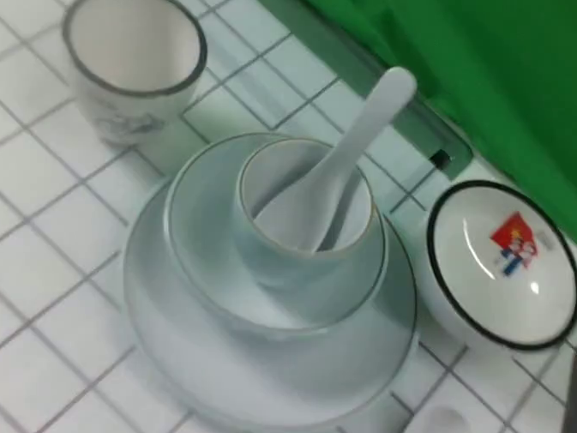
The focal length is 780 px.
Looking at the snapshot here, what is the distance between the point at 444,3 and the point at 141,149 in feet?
0.738

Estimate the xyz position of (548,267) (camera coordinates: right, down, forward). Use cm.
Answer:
(16.2, 3.2, 47.8)

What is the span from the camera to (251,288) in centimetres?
42.6

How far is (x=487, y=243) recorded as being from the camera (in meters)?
0.477

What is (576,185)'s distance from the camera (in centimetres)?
53.6

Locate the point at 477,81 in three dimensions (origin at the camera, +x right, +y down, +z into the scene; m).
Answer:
(0.133, -0.095, 0.536)

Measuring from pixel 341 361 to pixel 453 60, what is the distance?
0.749 ft

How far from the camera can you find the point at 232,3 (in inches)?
22.15

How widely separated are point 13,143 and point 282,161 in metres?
0.167

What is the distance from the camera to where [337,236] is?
16.23 inches

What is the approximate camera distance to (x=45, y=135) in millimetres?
479

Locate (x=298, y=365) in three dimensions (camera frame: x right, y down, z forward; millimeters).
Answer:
(6, 85, 444)

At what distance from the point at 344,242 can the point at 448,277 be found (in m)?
0.080

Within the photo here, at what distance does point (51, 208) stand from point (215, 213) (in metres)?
0.095

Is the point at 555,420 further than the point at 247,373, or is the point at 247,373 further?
the point at 555,420

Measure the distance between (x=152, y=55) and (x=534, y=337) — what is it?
0.909ft

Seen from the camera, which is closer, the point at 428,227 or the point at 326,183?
the point at 326,183

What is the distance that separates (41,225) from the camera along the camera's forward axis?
45.4cm

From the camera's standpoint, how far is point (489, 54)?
0.520 m

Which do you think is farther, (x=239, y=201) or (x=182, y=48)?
(x=182, y=48)

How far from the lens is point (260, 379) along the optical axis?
0.433 m
